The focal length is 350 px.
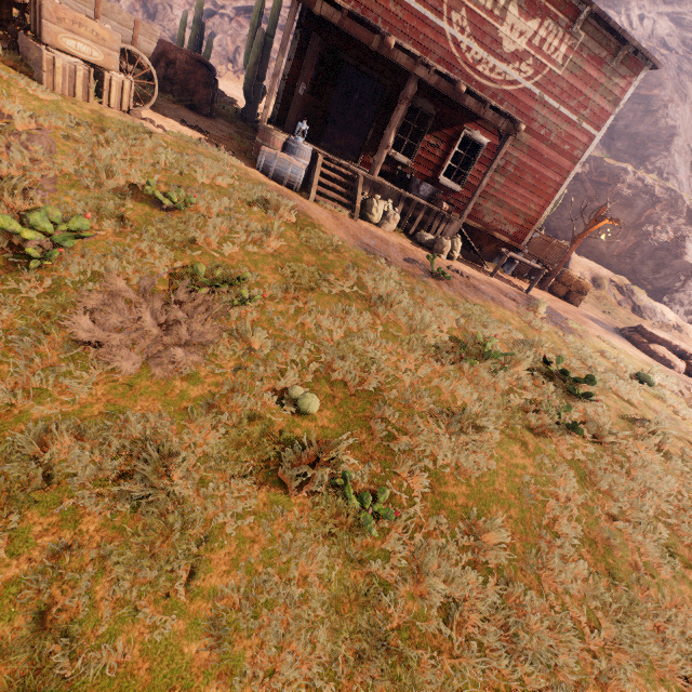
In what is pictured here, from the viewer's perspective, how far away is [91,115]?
561cm

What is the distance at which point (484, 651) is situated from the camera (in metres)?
2.73

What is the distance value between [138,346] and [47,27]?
606cm

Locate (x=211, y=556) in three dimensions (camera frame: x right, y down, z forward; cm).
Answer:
(-99, 155, 255)

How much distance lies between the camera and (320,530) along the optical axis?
2.84m

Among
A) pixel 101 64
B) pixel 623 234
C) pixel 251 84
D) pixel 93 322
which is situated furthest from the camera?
pixel 623 234

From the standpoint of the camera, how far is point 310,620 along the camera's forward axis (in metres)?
2.46

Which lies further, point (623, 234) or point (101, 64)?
point (623, 234)

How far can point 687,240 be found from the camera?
2269cm

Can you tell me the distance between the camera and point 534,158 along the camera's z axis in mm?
11680

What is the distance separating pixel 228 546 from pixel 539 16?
559 inches

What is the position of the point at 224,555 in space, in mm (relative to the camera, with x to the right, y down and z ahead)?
(-908, 1563, 2584)

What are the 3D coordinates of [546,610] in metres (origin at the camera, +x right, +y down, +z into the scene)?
(1.82, 2.40, 3.14)

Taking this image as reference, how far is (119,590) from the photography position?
213 centimetres

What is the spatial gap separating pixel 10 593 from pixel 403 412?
11.4 feet

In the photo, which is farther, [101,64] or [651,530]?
[101,64]

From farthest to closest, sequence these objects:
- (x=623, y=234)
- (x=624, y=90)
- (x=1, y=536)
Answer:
(x=623, y=234) > (x=624, y=90) > (x=1, y=536)

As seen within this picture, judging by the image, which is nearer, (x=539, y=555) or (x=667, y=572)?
(x=539, y=555)

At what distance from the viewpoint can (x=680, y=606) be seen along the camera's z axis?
3.65 m

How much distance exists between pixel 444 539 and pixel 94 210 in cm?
562

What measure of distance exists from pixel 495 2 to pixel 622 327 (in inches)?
508

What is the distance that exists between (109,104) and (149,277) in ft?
16.8

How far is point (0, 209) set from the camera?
3975mm
